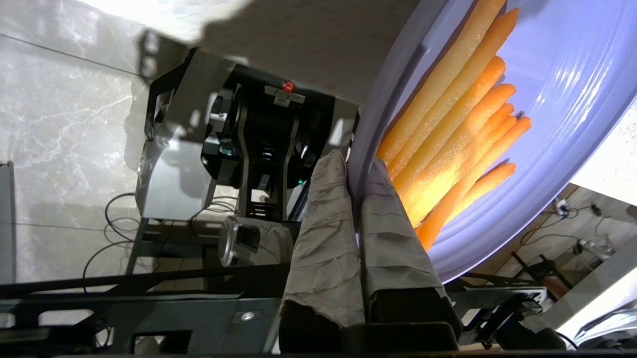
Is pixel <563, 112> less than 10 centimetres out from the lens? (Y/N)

N

